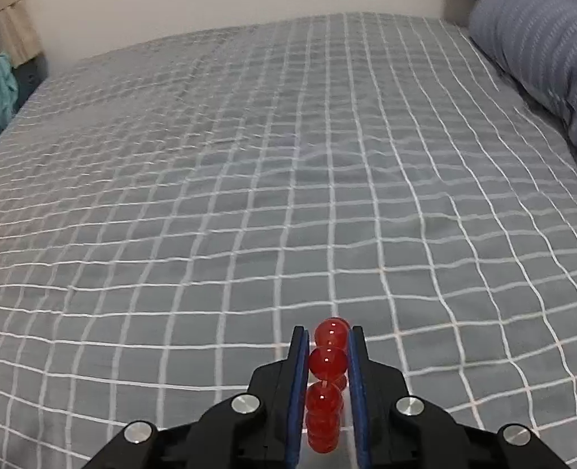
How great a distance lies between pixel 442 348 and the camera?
253 millimetres

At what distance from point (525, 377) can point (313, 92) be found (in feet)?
2.001

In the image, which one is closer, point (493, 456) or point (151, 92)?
point (493, 456)

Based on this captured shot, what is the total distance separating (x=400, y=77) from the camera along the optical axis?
675 millimetres

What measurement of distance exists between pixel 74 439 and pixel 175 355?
132 mm

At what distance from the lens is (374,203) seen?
1.314 feet

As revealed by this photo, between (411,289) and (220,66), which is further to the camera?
(220,66)

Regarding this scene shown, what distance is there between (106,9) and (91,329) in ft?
3.727

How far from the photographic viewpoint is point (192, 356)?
276 millimetres

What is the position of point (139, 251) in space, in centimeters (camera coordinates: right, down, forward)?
(-17.7, 1.8, 38.5)

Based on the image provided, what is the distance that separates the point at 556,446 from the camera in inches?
6.82

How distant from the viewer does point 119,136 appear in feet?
2.087

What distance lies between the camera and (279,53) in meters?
0.798

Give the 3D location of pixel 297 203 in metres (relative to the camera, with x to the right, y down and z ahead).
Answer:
(0.010, -0.037, 0.416)

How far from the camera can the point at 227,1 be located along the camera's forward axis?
2.967 ft

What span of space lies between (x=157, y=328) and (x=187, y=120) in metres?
0.455

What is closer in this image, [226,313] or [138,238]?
[226,313]
